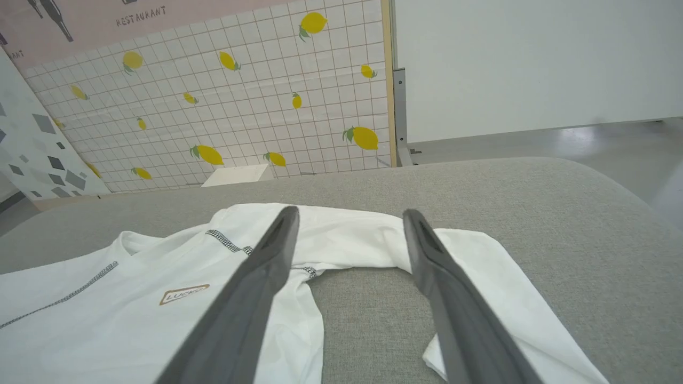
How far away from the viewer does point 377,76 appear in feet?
2.503

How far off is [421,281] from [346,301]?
166 mm

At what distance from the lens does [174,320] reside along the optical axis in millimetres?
230

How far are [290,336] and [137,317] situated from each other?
6.07 inches

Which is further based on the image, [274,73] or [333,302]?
[274,73]

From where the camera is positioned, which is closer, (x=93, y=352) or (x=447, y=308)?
(x=447, y=308)

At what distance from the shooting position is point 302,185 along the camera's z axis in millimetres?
413

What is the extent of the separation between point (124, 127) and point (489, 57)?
1312mm

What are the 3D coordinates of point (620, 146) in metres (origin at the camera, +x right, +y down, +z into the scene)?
(1.060, -0.169, 0.945)

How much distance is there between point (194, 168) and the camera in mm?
1026

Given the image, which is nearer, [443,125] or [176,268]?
[176,268]

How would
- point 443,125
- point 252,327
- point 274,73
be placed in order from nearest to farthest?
point 252,327 → point 274,73 → point 443,125

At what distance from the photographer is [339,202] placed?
14.03 inches

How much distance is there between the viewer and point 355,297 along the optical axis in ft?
0.777

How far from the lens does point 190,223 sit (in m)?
0.367

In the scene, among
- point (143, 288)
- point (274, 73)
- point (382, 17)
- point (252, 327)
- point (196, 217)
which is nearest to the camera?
point (252, 327)

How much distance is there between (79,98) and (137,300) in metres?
1.059

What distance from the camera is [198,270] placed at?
0.272m

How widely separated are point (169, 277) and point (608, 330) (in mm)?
391

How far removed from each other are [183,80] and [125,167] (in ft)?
1.695

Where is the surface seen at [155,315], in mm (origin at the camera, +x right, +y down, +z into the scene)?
(-172, 116, 238)

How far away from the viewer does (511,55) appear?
84.6 centimetres

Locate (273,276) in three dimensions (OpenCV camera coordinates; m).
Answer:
(-0.020, 0.025, 0.078)
